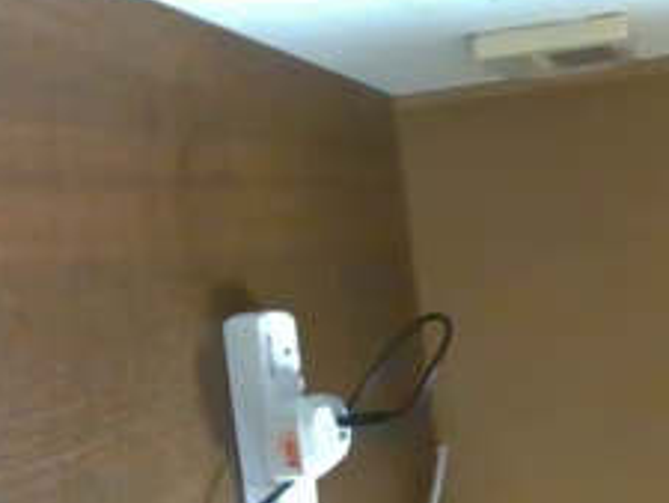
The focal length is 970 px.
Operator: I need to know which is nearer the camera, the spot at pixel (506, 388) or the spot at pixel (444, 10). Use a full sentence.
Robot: Weighing the spot at pixel (506, 388) against the spot at pixel (444, 10) for camera distance, the nearer is the spot at pixel (444, 10).
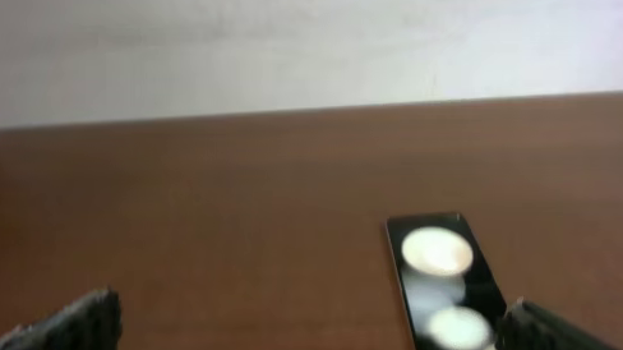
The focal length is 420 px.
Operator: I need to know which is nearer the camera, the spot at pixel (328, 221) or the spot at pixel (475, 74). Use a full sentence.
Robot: Weighing the spot at pixel (328, 221) against the spot at pixel (475, 74) for camera distance, the nearer is the spot at pixel (328, 221).
